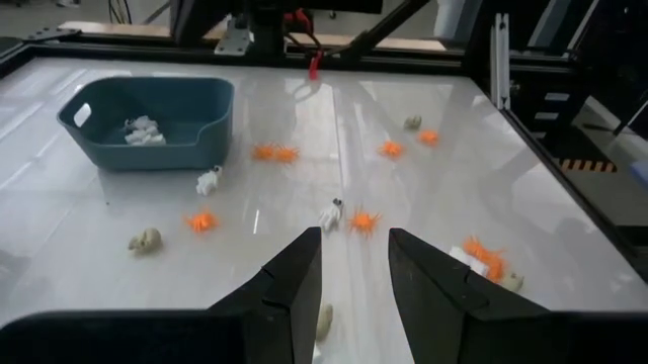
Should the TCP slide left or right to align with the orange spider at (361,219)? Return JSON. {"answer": "right"}
